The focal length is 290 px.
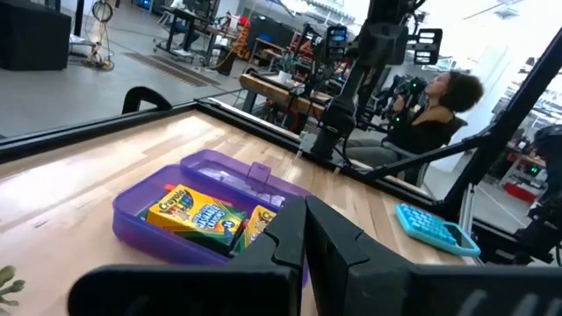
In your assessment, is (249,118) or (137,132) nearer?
(137,132)

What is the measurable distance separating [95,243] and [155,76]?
431.3 centimetres

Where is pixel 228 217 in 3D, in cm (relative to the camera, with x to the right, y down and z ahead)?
(-6.8, 7.1, 35.6)

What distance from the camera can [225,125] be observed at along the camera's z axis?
76.3 centimetres

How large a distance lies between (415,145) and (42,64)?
352.5 cm

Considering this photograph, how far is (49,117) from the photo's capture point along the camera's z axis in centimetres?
212.9

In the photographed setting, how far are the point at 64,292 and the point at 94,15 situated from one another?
4.473m

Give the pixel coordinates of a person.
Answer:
(438, 113)

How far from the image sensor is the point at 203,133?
65.1 cm

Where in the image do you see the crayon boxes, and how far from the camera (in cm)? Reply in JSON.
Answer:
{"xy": [195, 213], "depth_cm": 33.6}

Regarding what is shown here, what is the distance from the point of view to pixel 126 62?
4169 millimetres

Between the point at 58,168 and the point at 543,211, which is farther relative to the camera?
the point at 543,211

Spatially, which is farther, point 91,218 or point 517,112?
point 517,112

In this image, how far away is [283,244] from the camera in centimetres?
6.7

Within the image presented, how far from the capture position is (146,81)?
3.765 m

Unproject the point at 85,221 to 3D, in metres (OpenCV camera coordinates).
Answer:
(-0.216, 0.067, 0.308)

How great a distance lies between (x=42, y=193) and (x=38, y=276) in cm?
11.9

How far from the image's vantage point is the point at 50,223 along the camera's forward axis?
289mm

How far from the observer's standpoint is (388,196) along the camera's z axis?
0.737 metres
